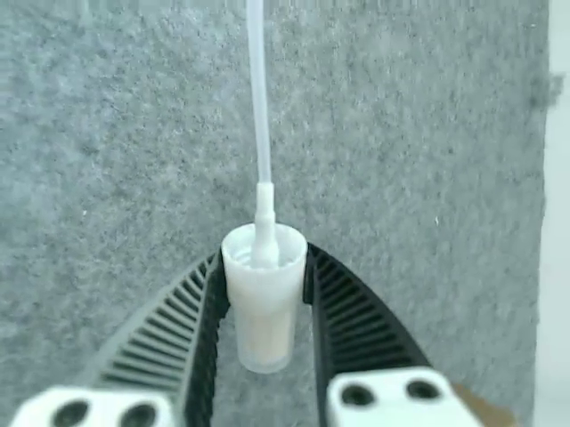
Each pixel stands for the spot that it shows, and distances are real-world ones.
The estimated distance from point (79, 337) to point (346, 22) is 8.5 inches.
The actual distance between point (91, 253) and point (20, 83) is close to 2.9 inches.
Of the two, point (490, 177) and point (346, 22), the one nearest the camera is point (346, 22).
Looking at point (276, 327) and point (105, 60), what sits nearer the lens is point (276, 327).
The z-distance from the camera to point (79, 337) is 6.8 inches.
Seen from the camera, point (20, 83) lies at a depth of 6.1 inches.
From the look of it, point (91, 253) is 6.8 inches from the camera.
